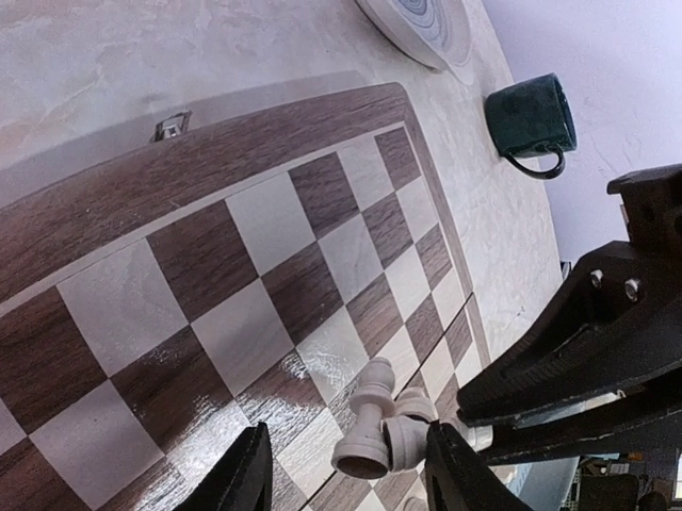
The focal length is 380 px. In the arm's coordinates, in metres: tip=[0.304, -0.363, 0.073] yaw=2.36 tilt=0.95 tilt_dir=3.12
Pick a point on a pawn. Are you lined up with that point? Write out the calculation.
Pawn: at (360, 452)
Going straight down, the gripper lands at: (347, 441)
Offset right in the picture ≈ -0.005 m, ignoring height (the point only appears right of the landing spot because of the viewpoint)
Offset up in the picture ≈ 0.001 m
Picture right, in the arm's axes = (cos(yaw), sin(yaw)) = (cos(2.36), sin(2.36)) = (-0.710, 0.704)
Picture up, in the arm's axes = (-sin(yaw), cos(yaw)) = (-0.704, -0.710)
Move = offset right × picture right + offset up × picture up = -0.005 × (-0.710, 0.704) + 0.001 × (-0.704, -0.710) = (0.003, -0.004) m
Goal = tip + move = (0.304, -0.363) + (0.003, -0.004) = (0.307, -0.367) m
Distance to move = √(0.003² + (-0.004)²) = 0.005 m
Lined up (within 0.02 m)? 0.005 < 0.02, so yes
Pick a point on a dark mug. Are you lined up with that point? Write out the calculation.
Dark mug: at (529, 119)
Going straight down, the gripper lands at: (347, 441)
Offset right in the picture ≈ 0.291 m
Offset up in the picture ≈ 0.220 m
Picture right, in the arm's axes = (cos(yaw), sin(yaw)) = (cos(2.36), sin(2.36)) = (-0.710, 0.704)
Picture up, in the arm's axes = (-sin(yaw), cos(yaw)) = (-0.704, -0.710)
Move = offset right × picture right + offset up × picture up = 0.291 × (-0.710, 0.704) + 0.220 × (-0.704, -0.710) = (-0.361, 0.049) m
Goal = tip + move = (0.304, -0.363) + (-0.361, 0.049) = (-0.057, -0.314) m
Distance to move = √((-0.361)² + 0.049²) = 0.364 m
Lined up (within 0.02 m)? 0.364 ≥ 0.02, so no
